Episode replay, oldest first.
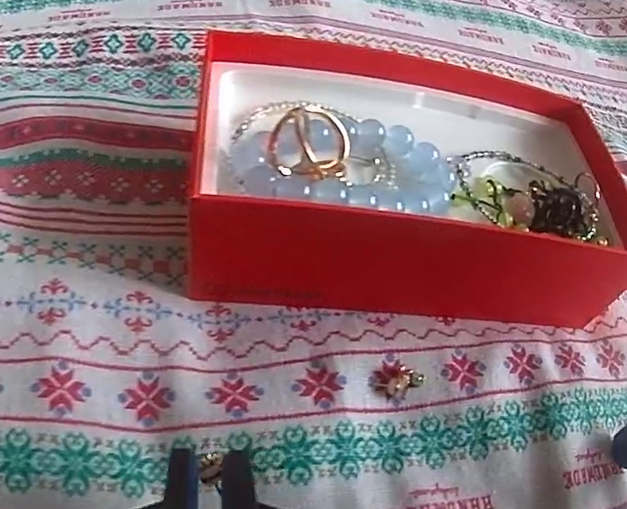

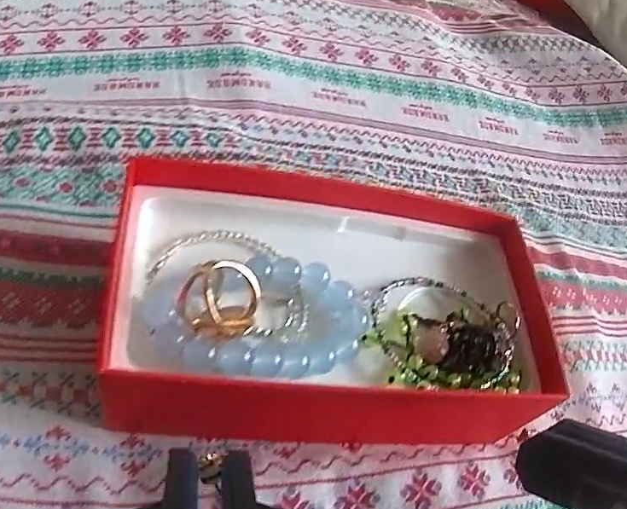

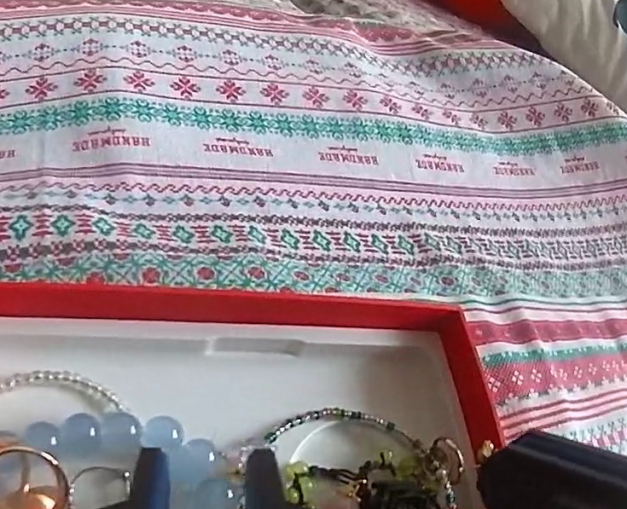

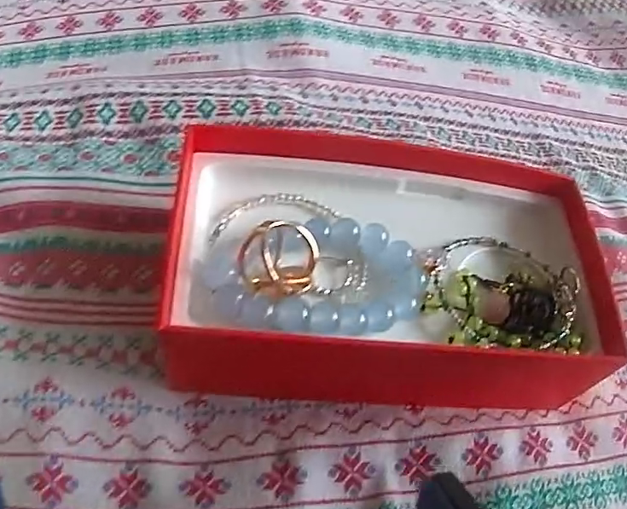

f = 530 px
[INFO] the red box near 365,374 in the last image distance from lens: 183 mm.
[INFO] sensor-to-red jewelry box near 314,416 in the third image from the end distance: 180 mm.
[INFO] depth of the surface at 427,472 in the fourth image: 194 mm.
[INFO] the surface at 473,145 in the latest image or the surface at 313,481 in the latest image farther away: The surface at 473,145 in the latest image.
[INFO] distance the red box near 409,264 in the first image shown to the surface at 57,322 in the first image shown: 120 mm.
